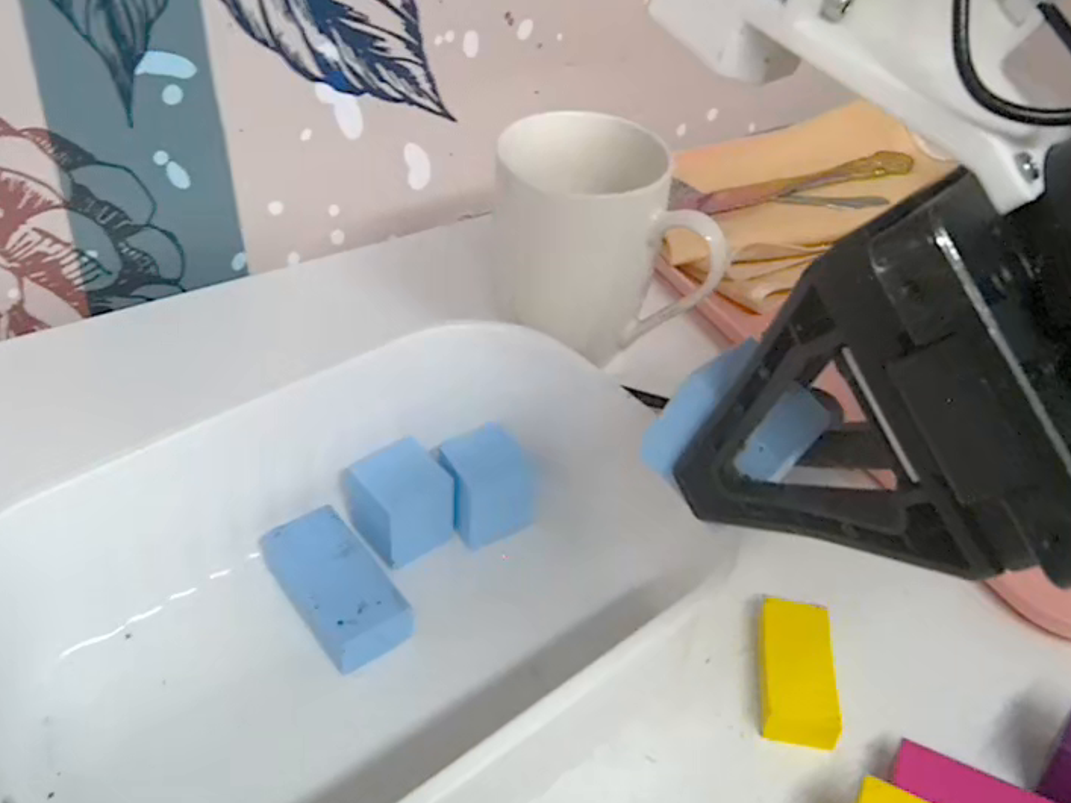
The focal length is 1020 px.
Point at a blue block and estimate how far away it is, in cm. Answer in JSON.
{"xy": [324, 568], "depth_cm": 37.7}
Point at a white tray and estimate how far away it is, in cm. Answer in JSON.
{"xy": [243, 796], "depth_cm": 32.3}
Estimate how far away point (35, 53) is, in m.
0.485
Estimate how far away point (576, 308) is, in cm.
47.6
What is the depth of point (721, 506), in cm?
25.2
